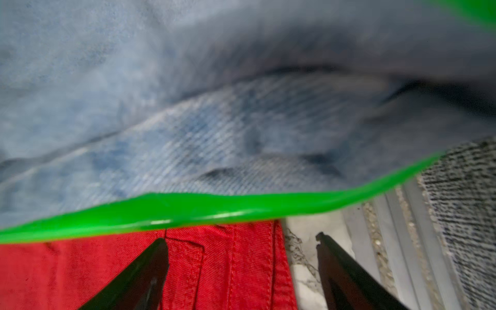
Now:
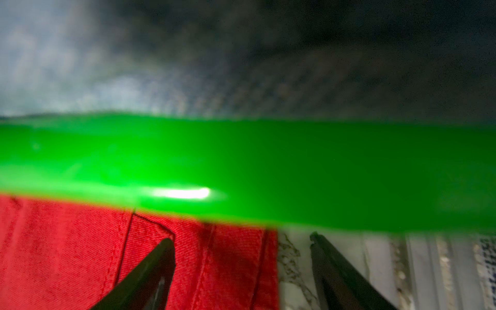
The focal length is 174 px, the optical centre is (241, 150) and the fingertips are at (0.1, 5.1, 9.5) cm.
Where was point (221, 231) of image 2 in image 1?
[240, 236]
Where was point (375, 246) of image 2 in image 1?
[354, 224]
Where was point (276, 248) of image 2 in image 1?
[283, 240]
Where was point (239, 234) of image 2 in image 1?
[254, 236]
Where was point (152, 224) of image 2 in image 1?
[183, 242]
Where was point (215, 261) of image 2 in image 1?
[239, 260]
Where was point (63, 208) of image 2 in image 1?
[101, 245]
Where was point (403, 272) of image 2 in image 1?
[378, 239]
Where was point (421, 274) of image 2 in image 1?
[390, 239]
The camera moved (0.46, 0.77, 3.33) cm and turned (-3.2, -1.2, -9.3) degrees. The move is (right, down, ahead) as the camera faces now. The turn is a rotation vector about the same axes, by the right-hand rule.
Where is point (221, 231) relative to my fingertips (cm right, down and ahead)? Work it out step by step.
Match in image 1: (240, 236)
Lens distortion: small
With the camera's turn undone = (240, 236) rotated by (3.2, 1.2, 9.3) degrees = (231, 223)
Parallax in x = 231 - 221 = 10 px
Pixels from centre = 231 - 241 = -10 px
Depth = (focal length · move right - pixels from centre · move ahead) / parallax = (174 · 0.46 - (-10) · 3.33) / 10 = (80.04 - (-33.3)) / 10 = 113.34 / 10 = 11.3 cm
Right of the camera ≈ -1.3 cm
Down from the camera ≈ 4.9 cm
Offset = (right, down, depth) - fingertips = (-1.3, 4.9, 11.3) - (0.1, 5.1, 9.5) = (-1.4, -0.2, 1.8) cm
If I closed now, would that point be between the fingertips? no
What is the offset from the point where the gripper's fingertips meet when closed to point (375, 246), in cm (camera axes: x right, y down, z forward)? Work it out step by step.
Match in image 1: (354, 224)
Lens distortion: small
With the camera's turn undone = (354, 224) rotated by (3.2, 1.2, 9.3) degrees = (344, 231)
Parallax in x = 344 - 375 = -31 px
Pixels from centre = 344 - 241 = 103 px
Depth = (focal length · move right - pixels from centre · move ahead) / parallax = (174 · 0.46 - 103 · 3.33) / (-31) = (80.04 - 342.99) / (-31) = -262.95 / (-31) = 8.5 cm
Right of the camera ≈ 6.6 cm
Down from the camera ≈ 4.4 cm
Offset = (right, down, depth) - fingertips = (6.6, 4.4, 8.5) - (0.1, 5.1, 9.5) = (6.5, -0.7, -1.0) cm
If I closed now, would that point be between the fingertips? no
